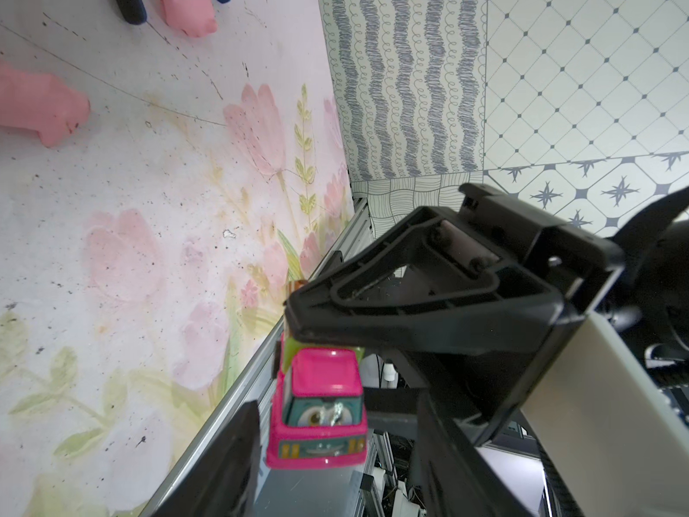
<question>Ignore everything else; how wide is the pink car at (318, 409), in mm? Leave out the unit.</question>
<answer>27</answer>
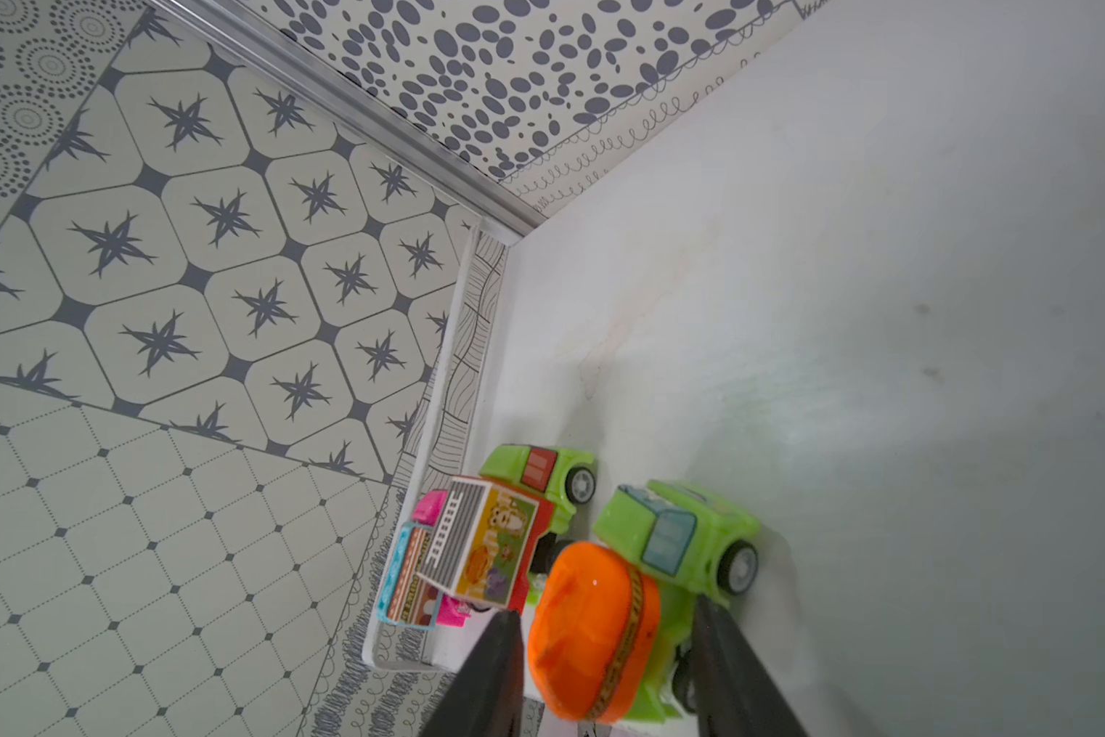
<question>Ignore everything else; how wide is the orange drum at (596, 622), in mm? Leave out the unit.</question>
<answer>25</answer>
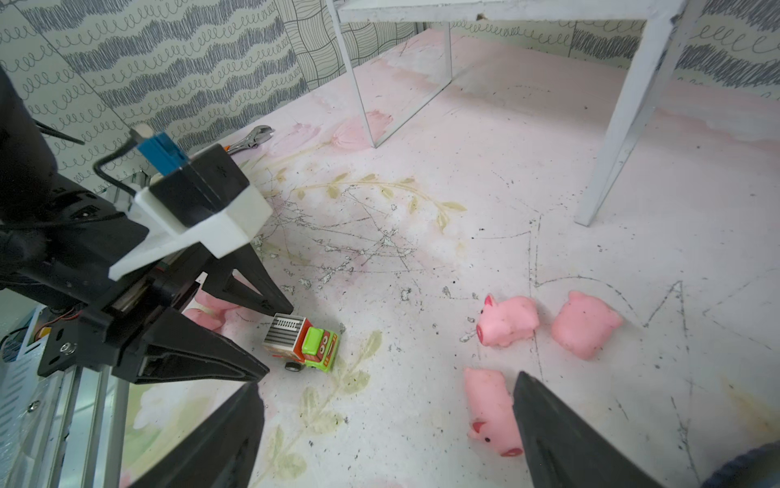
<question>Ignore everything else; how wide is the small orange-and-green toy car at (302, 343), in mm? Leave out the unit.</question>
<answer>57</answer>
